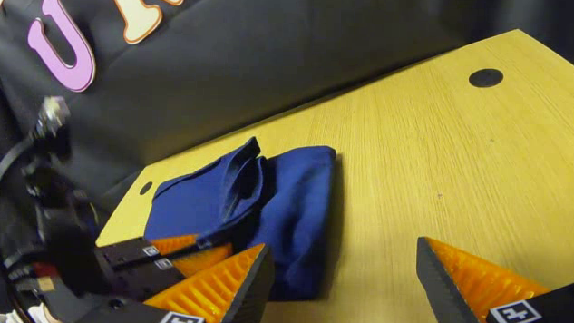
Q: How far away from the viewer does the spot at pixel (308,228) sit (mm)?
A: 323 mm
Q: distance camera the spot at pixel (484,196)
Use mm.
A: 266 mm
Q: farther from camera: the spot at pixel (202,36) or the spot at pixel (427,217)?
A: the spot at pixel (202,36)
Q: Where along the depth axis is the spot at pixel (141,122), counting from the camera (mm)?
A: 733 mm
